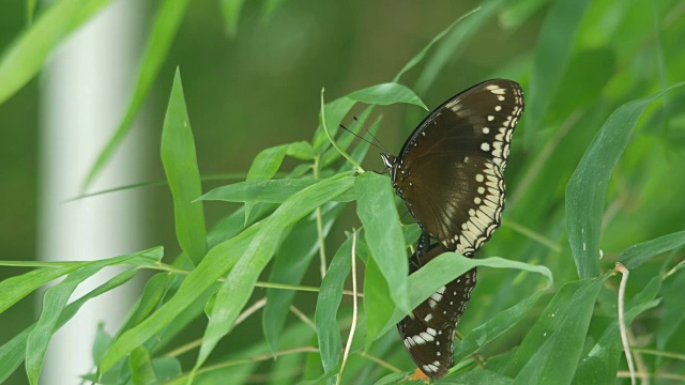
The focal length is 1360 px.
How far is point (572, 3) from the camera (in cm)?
48.3
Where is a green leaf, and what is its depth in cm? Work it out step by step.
Pixel: (183, 175)
Edge pixels: (177, 68), (196, 265)
Size in the image = √((196 − 177)² + (265 − 68)²) = 198 px
Actual size ≈ 5.9 cm
Distance from the camera = focal length × actual size ÷ size in the image = 1360 × 5.9 ÷ 198 = 40.5 cm
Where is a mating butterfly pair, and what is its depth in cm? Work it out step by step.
Pixel: (454, 201)
Edge pixels: (422, 370), (475, 86)
Size in the image = √((475 − 422)² + (370 − 86)²) = 289 px
Actual size ≈ 8.5 cm
Distance from the camera = focal length × actual size ÷ size in the image = 1360 × 8.5 ÷ 289 = 40.0 cm
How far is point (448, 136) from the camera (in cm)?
40.1
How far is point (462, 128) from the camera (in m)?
0.404
